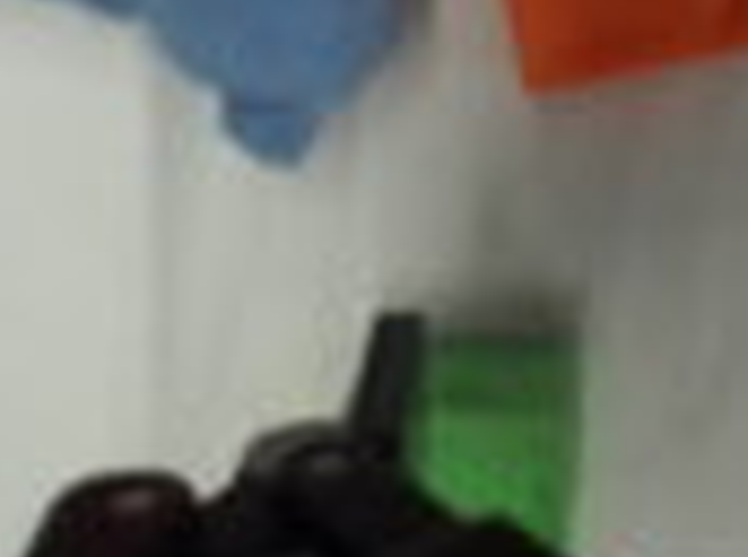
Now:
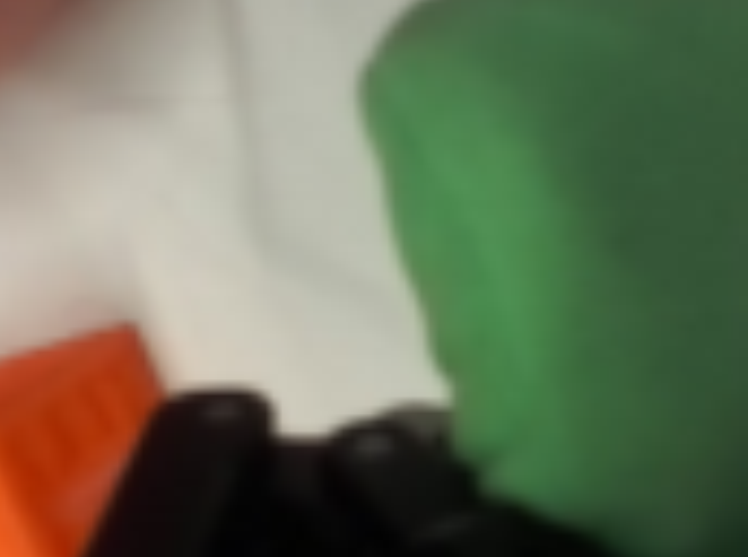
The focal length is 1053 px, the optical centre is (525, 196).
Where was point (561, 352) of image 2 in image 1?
out of view
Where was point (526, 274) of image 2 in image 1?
out of view
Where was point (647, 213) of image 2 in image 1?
out of view
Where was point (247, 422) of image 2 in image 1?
on the gripper
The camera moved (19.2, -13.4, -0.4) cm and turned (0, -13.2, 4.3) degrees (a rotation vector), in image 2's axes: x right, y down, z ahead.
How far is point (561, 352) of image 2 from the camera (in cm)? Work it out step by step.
Same point in image 1: out of view, so can't triangulate
Depth: about 10.0 cm
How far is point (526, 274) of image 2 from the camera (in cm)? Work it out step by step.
Same point in image 1: out of view, so can't triangulate
Depth: about 10.4 cm
